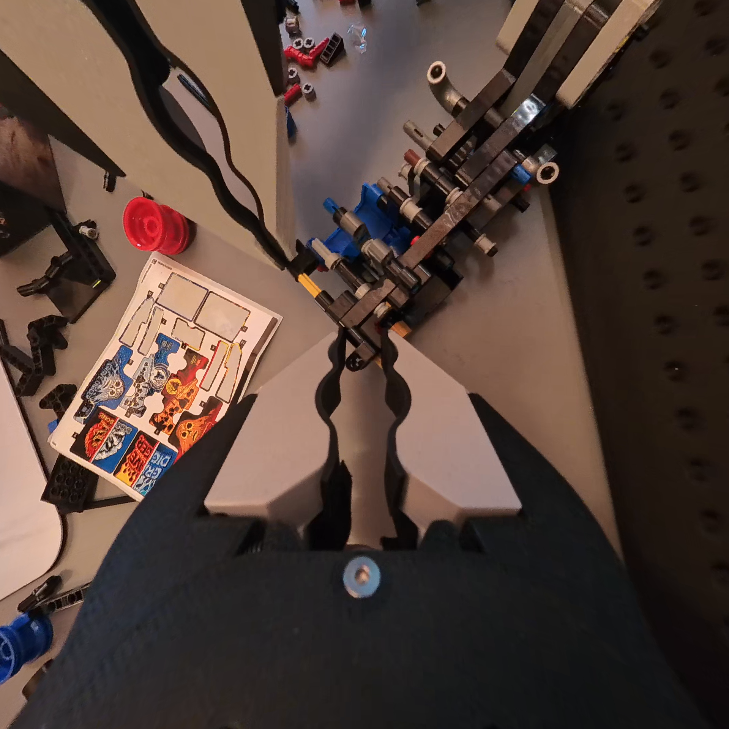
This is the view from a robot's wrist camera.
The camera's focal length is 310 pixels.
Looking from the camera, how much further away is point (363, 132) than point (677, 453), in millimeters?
around 58 mm
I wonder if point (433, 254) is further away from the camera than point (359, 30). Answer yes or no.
no
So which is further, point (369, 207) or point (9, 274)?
point (9, 274)
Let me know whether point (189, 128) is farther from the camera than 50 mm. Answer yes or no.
yes
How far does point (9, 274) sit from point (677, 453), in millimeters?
around 431 mm
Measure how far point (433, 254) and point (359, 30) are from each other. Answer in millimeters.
around 176 mm
